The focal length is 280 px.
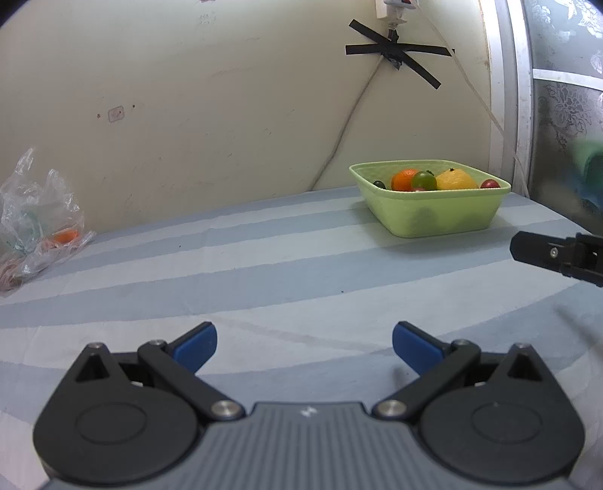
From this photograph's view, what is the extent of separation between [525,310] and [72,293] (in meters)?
0.475

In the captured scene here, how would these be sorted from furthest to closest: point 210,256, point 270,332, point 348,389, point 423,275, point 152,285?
point 210,256 → point 152,285 → point 423,275 → point 270,332 → point 348,389

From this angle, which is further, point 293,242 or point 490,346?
point 293,242

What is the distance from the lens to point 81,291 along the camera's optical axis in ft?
0.857

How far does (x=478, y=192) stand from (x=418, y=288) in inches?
5.15

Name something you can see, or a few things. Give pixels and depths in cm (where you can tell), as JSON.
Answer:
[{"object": "blue-and-white striped cloth", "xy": [263, 271], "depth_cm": 25.9}, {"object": "orange", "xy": [402, 179], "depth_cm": 31.2}, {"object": "green tomato", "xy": [423, 181], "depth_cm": 28.0}, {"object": "red cherry tomato", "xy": [490, 184]}, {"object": "small dark fruit", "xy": [378, 184]}, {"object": "cream wall", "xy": [188, 112], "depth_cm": 40.4}]

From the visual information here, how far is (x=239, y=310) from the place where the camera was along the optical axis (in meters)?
0.214

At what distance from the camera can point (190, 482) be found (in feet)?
0.116

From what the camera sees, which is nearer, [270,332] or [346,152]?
[270,332]

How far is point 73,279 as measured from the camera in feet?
0.954

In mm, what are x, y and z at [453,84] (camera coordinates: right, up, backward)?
(302, 361, -439)

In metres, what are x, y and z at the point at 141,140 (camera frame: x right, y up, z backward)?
(-0.300, 0.213, -0.406)

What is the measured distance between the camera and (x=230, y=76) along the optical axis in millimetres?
386

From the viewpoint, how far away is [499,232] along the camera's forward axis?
275mm

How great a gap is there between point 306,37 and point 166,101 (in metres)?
0.265

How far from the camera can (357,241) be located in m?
0.292

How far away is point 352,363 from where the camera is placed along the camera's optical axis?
0.160m

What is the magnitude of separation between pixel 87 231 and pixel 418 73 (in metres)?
0.747
